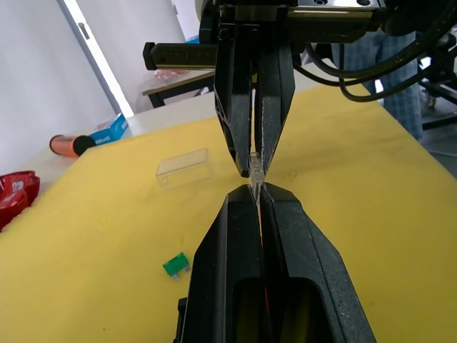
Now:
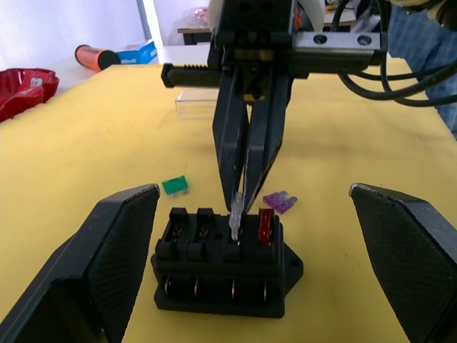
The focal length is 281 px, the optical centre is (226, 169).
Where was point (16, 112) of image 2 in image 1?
[3, 224]
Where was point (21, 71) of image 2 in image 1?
[1, 178]
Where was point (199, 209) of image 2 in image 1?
hidden
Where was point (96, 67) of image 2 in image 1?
[72, 154]
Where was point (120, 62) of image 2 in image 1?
[95, 143]
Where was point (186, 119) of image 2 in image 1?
[171, 189]
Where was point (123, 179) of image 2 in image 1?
[125, 271]
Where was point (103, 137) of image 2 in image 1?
[96, 229]
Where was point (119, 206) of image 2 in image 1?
on the gripper
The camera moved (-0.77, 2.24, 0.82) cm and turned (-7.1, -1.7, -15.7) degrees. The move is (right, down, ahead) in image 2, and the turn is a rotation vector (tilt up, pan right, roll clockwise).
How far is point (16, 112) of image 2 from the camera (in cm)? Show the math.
Match in image 1: (3, 224)
Lens distortion: small
With the camera's turn undone = (3, 224) rotated by (7.1, 1.7, 15.7) degrees = (15, 129)
Disparity in y = 129 - 112 = 17 px
Pixels from centre = 129 - 169 = -40 px
Depth = (focal length * move down - pixels from centre * move ahead) / disparity = (281 * 2.24 - (-40) * 0.82) / 17 = (629.44 - (-32.8)) / 17 = 662.24 / 17 = 39.0 cm
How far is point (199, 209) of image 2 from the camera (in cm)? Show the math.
Match in image 1: hidden, so can't triangulate
Depth by eye ≈ 15.1 cm
